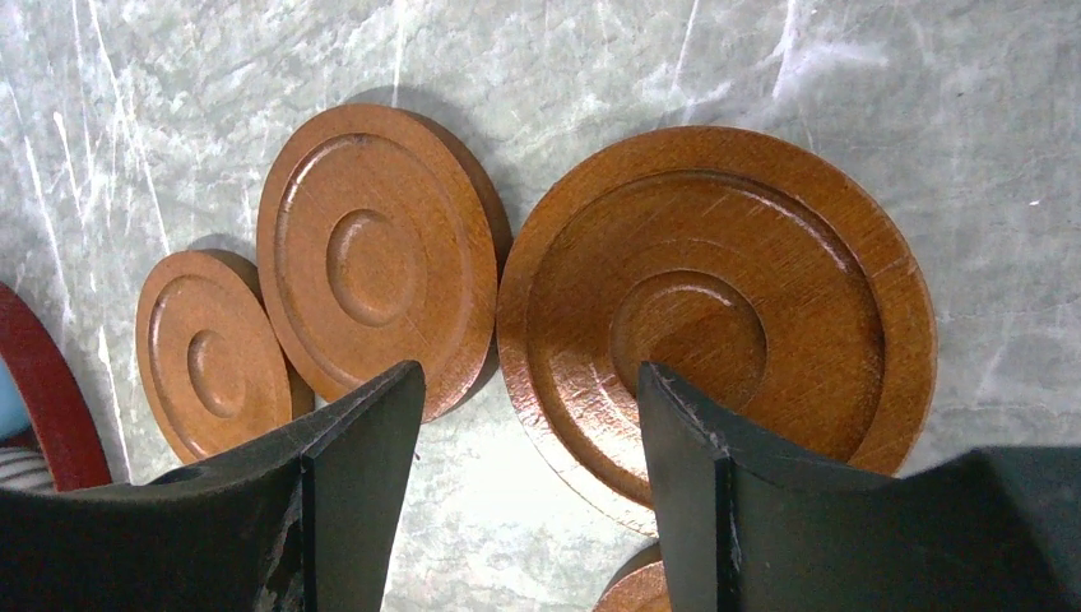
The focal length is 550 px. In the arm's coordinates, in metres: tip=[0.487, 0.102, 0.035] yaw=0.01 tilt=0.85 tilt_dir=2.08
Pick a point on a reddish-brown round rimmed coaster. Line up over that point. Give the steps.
Reddish-brown round rimmed coaster: at (710, 260)
Where the gripper would land: (554, 361)
Error right in the image: about 0.043 m
Error up in the image: about 0.031 m
Image right, in the arm's axes = (cos(yaw), sin(yaw)) = (cos(0.01), sin(0.01)) = (1.000, 0.010)
Image up, in the arm's axes = (-sin(yaw), cos(yaw)) = (-0.010, 1.000)
Move = error right * image right + error up * image up = 0.043 * (1.000, 0.010) + 0.031 * (-0.010, 1.000) = (0.043, 0.031) m
Goal = tip + move = (0.487, 0.102) + (0.043, 0.031) = (0.530, 0.133) m
Distance to move = sqrt(0.043^2 + 0.031^2) = 0.053 m
Already lined up (within 0.02 m)? 0.053 >= 0.02, so no
